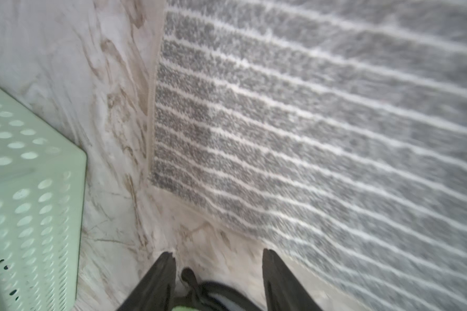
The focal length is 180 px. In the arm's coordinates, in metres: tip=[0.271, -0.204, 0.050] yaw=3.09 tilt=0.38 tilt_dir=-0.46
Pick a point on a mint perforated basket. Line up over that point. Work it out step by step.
Mint perforated basket: at (27, 165)
Going straight down, the gripper lands at: (238, 215)
Error right in the image ~ -0.147 m
Error up in the image ~ 0.033 m
Image right, in the arm's axes = (cos(yaw), sin(yaw)) = (cos(3.09), sin(3.09)) = (-0.999, 0.052)
Image up, in the arm's axes = (-sin(yaw), cos(yaw)) = (-0.052, -0.999)
Move = error right * image right + error up * image up = -0.147 * (-0.999, 0.052) + 0.033 * (-0.052, -0.999) = (0.145, -0.041) m
Goal = tip + move = (0.271, -0.204) + (0.145, -0.041) = (0.416, -0.245) m
Distance to move = sqrt(0.145**2 + (-0.041)**2) = 0.151 m
Already lined up (within 0.02 m)? 0.151 >= 0.02, so no
